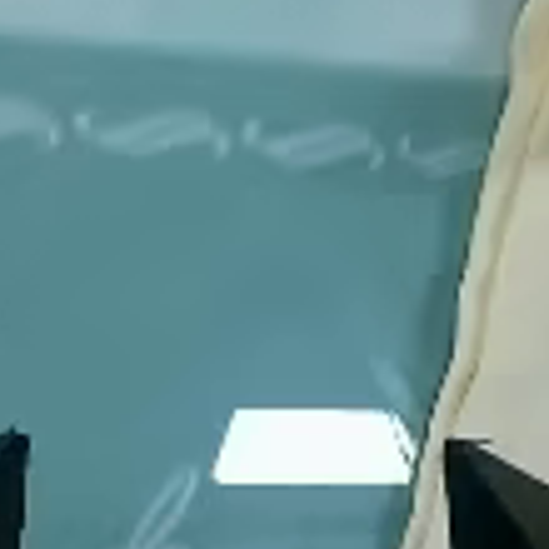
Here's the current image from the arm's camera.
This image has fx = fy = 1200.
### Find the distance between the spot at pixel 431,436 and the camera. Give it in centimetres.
30.9

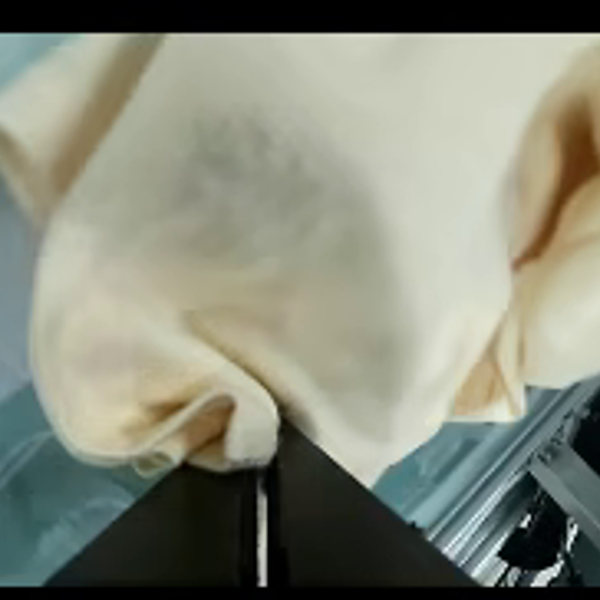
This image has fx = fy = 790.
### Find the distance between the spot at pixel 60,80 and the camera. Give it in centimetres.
12.9

